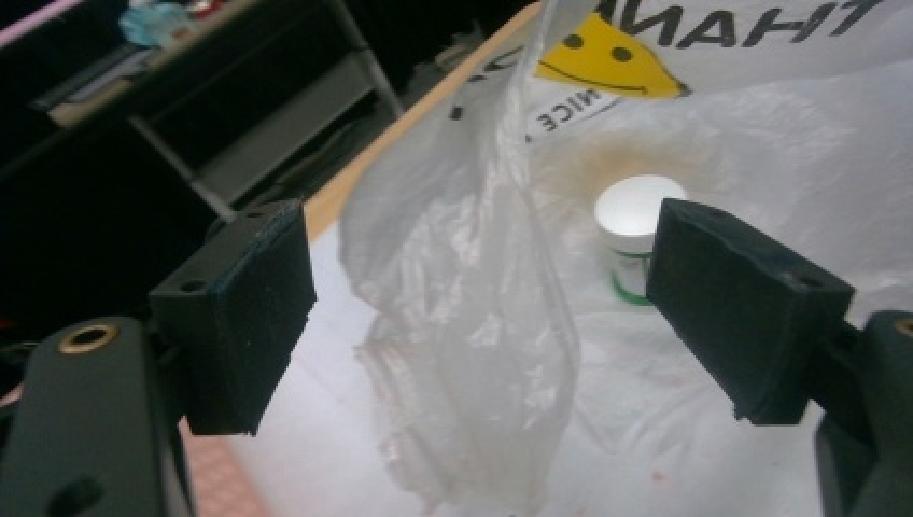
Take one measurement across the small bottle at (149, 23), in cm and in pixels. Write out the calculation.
Real span ≈ 17.8 cm
Edge pixels: (119, 23), (192, 23)
Apparent span = 192 − 119 = 73 px
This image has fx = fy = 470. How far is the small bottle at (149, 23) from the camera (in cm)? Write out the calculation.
Distance from the camera = focal length × real span / apparent span = 470 × 17.8 / 73 = 114.6 cm
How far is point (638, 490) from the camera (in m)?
0.186
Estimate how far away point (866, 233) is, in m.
0.219
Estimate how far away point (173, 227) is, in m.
1.524
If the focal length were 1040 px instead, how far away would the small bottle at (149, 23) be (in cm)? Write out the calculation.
Distance from the camera = focal length × real span / apparent span = 1040 × 17.8 / 73 = 253.6 cm
